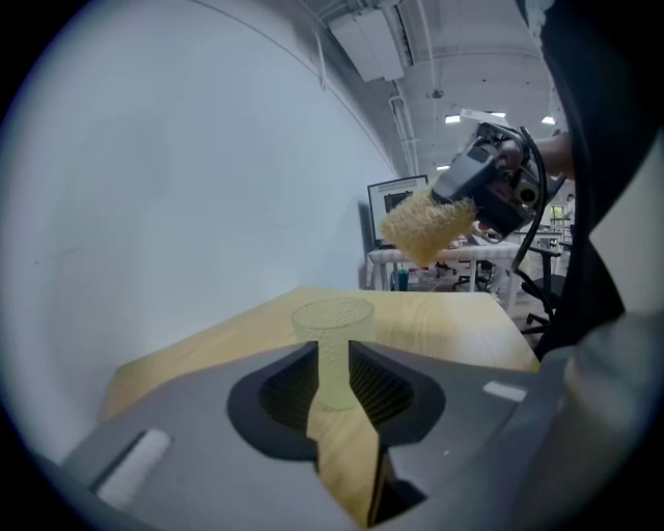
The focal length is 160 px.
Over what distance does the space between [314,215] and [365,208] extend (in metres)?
0.71

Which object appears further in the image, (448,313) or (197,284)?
(197,284)

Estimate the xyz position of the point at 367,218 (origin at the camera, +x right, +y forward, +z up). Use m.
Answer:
(0.313, 1.282, 0.401)

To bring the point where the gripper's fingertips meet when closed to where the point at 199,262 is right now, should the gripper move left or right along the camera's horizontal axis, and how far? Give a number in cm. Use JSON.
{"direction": "left", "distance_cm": 32.4}

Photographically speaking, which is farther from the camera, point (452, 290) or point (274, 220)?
point (452, 290)

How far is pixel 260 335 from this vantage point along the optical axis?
0.922ft

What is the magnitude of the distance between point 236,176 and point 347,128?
1.16 m

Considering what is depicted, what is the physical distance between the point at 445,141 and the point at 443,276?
9.699 ft

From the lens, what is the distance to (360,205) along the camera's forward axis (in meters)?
1.16

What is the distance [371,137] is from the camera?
1.62 meters

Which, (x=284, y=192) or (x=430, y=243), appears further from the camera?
(x=284, y=192)

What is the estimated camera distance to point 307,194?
2.150 feet

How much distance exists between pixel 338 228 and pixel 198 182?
690mm

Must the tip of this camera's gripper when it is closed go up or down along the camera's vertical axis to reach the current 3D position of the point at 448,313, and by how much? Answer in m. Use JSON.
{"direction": "down", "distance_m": 0.043}

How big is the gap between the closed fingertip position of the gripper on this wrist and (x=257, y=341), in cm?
22.9

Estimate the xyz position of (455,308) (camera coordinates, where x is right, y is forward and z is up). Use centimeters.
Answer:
(26.1, 26.9, -9.1)

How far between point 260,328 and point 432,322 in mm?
345

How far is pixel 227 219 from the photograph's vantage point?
1.218 ft

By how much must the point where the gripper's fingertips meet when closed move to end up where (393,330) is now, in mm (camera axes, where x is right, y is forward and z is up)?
(100, 138, -60)

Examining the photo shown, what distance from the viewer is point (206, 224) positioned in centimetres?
32.3

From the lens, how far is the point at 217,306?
1.116ft

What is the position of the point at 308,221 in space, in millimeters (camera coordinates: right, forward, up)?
(-99, 663, 191)

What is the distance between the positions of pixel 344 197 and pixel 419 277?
2.23 metres

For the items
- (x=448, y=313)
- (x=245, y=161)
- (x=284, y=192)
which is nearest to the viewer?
(x=448, y=313)

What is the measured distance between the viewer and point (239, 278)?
400 millimetres

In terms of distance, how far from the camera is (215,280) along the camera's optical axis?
0.34m

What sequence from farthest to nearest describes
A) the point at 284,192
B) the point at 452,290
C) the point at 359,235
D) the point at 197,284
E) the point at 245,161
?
the point at 452,290, the point at 359,235, the point at 284,192, the point at 245,161, the point at 197,284
